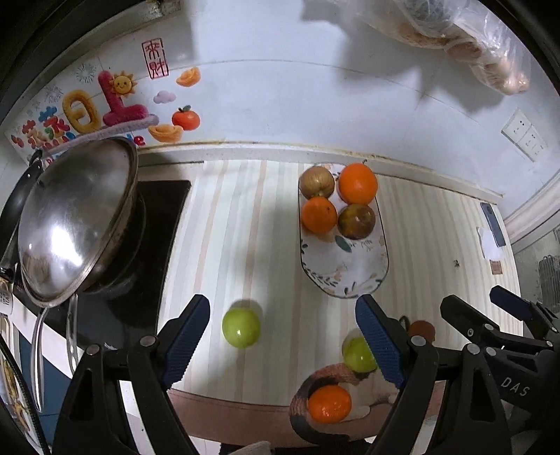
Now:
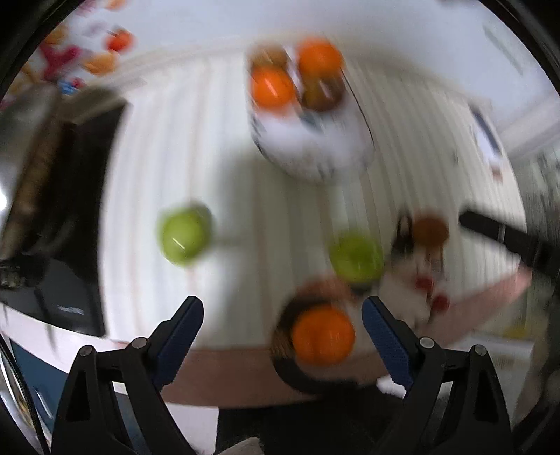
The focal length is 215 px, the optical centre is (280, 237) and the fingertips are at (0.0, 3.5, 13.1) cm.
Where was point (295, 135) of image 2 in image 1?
[330, 257]
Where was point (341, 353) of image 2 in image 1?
[340, 416]
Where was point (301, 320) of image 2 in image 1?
[315, 391]
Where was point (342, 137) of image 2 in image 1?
[365, 259]
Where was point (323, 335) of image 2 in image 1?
[329, 401]
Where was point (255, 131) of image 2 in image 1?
[300, 248]
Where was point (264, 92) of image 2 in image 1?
[312, 219]
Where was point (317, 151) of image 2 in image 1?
[346, 271]
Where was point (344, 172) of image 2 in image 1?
[363, 291]
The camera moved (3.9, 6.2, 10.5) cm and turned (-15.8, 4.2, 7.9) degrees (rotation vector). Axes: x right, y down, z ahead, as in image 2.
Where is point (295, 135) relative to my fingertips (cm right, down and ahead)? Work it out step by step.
Same point in image 1: (330, 257)
Lens distortion: too large to triangulate
Estimated depth: about 27.9 cm
Right of the camera: about 2.1 cm
Down from the camera: about -14.4 cm
From the fingertips = (right, down, depth) - fingertips = (2.1, -14.4, 27.9) - (0.0, 3.5, 13.1) = (2.1, -17.9, 14.8) cm
Between the fingers? no
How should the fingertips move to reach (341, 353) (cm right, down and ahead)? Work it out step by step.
Same point in image 1: (340, 416)
Lens distortion: too large to triangulate
Estimated depth: about 19.2 cm
Right of the camera: about 6.3 cm
Down from the camera: about 12.0 cm
From the fingertips = (right, down, depth) - fingertips = (6.3, 12.0, 19.2) - (0.0, 3.5, 13.1) = (6.3, 8.5, 6.1) cm
Between the fingers? no
